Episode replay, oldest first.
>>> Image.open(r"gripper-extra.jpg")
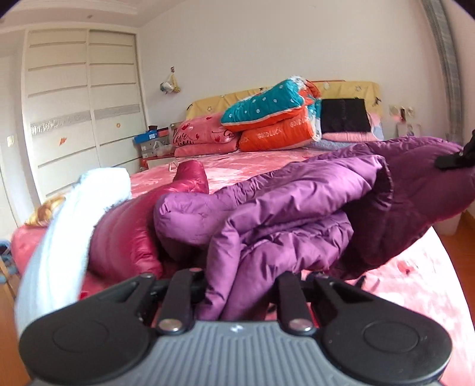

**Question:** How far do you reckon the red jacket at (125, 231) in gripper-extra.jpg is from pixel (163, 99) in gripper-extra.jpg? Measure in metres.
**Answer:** 2.51 meters.

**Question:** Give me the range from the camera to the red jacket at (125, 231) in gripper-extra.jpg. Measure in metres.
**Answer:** 0.29 meters.

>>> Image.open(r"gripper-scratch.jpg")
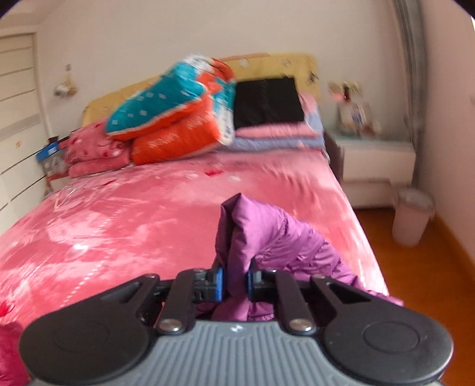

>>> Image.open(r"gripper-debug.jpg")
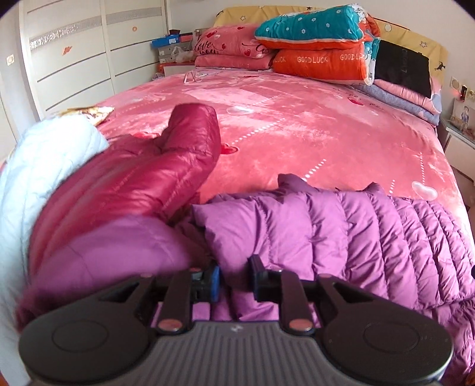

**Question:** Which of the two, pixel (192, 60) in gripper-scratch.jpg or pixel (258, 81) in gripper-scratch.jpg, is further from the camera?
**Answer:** Pixel (258, 81) in gripper-scratch.jpg.

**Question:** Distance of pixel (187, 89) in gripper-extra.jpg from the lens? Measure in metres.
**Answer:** 2.15 meters.

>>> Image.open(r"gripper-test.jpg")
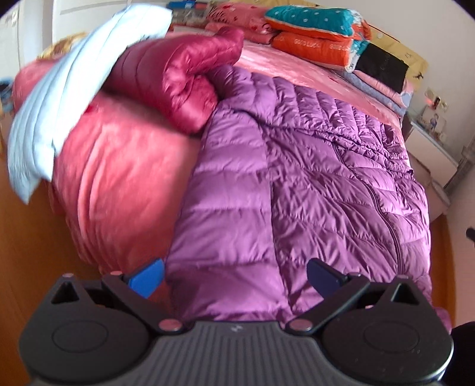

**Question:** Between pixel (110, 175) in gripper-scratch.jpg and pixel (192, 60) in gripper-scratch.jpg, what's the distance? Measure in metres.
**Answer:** 0.76 meters.

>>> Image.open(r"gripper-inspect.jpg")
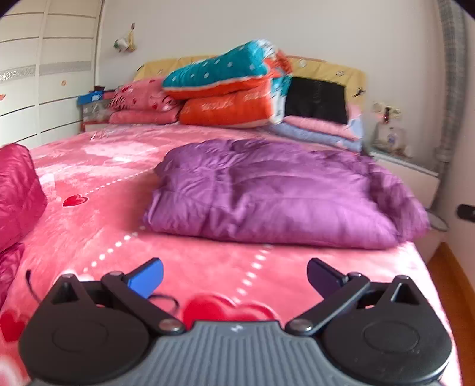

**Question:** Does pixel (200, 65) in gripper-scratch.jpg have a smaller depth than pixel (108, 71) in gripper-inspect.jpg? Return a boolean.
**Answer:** True

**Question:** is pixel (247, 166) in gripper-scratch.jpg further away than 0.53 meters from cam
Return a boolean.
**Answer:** True

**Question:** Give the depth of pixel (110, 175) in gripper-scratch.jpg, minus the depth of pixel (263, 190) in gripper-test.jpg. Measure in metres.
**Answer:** 0.88 meters.

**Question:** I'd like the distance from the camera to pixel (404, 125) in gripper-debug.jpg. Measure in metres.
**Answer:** 0.70 meters.

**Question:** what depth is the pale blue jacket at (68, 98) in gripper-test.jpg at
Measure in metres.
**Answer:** 0.22 meters.

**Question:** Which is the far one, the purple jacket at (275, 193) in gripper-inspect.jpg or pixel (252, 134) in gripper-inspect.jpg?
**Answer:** Pixel (252, 134) in gripper-inspect.jpg.

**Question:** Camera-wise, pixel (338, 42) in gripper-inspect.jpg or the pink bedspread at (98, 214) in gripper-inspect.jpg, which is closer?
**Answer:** The pink bedspread at (98, 214) in gripper-inspect.jpg.

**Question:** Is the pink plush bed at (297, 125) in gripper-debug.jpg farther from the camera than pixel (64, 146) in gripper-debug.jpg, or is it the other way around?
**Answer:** The pink plush bed at (297, 125) in gripper-debug.jpg.

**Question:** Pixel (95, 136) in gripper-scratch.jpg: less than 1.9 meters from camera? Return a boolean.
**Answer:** True

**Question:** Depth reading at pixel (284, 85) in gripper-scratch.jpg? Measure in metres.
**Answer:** 1.03 meters.

